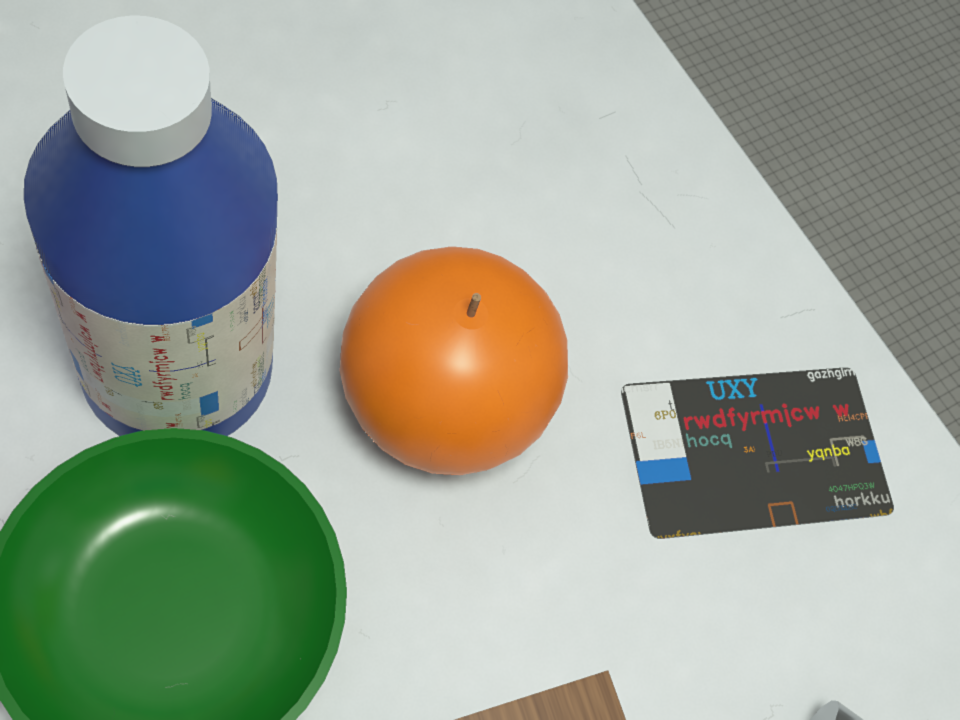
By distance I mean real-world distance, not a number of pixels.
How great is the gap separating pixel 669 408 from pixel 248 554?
146mm

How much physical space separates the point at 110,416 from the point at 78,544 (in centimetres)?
3.8

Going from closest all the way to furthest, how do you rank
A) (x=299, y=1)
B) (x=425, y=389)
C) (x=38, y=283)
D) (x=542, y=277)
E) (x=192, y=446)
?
(x=425, y=389) < (x=192, y=446) < (x=38, y=283) < (x=542, y=277) < (x=299, y=1)

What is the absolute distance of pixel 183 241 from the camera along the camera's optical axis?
0.935 ft

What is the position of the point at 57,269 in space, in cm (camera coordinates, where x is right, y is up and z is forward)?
(-10.0, 2.1, 29.4)

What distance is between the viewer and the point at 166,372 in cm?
33.0

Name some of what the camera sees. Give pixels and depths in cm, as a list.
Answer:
- bowl [168,585]: 36.2 cm

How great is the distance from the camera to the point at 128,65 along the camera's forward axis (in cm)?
26.2

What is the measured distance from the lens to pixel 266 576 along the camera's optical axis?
1.206 ft

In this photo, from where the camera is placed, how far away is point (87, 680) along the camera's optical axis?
0.35 meters

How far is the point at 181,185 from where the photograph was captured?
0.28m

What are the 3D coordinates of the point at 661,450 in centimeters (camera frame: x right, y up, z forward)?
(6.0, -3.0, 41.0)

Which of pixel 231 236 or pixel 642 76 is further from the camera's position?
pixel 642 76

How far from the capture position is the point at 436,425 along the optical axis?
34.8 cm

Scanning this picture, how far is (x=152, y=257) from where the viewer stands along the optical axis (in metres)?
0.28

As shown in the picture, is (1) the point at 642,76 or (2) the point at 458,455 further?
(1) the point at 642,76

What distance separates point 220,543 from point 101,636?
4.2 cm

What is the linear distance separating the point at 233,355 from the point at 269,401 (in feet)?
0.19
